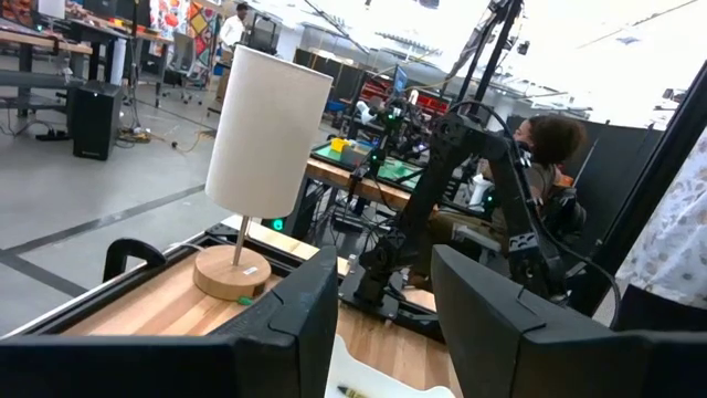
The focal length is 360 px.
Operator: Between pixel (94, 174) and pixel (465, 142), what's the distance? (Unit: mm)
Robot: ~3179 millimeters
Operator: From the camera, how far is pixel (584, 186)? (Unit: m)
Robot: Close to 3.628 meters.
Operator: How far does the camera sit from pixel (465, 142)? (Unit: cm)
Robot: 56.6 centimeters from the camera.
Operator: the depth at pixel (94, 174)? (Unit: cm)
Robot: It's roughly 281.1 centimeters from the lens.
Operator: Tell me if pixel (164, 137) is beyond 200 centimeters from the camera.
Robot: Yes.
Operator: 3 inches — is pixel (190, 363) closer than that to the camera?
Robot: Yes.
